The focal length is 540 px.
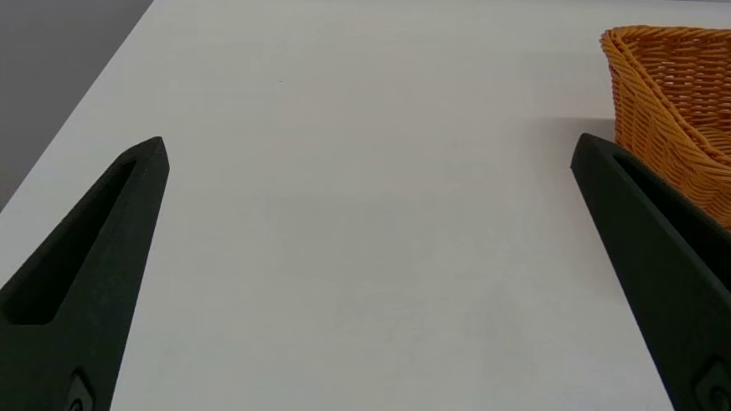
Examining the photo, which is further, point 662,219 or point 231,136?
point 231,136

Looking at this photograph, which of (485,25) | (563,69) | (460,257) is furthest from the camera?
(485,25)

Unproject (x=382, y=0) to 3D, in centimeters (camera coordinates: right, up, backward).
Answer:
(2.0, 25.7, -66.5)

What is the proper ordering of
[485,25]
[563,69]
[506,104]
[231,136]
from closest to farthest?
[231,136] → [506,104] → [563,69] → [485,25]

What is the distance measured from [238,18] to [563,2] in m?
0.422

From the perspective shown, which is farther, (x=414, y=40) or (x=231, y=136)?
(x=414, y=40)

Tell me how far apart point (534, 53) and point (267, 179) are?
35.1 cm

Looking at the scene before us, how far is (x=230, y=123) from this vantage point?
0.457 m

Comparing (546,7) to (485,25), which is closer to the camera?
(485,25)

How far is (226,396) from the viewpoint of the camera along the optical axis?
28.4cm

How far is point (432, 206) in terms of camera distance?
403 mm

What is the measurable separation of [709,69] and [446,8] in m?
0.303

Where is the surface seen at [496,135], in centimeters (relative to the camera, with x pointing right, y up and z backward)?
(11.4, 6.2, -47.5)

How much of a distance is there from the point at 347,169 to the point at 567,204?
6.69 inches

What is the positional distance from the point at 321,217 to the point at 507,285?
0.132m

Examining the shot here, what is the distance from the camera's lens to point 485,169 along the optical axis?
44.0 cm

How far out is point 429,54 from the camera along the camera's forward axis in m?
0.572

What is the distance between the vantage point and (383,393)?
0.294 m

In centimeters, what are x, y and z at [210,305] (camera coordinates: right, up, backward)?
(-9.4, -6.0, -32.4)

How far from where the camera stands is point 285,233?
1.217 ft

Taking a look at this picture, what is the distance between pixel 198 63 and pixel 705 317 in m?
0.516

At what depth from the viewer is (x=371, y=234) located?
0.376 metres

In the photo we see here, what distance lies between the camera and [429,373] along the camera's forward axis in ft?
1.000
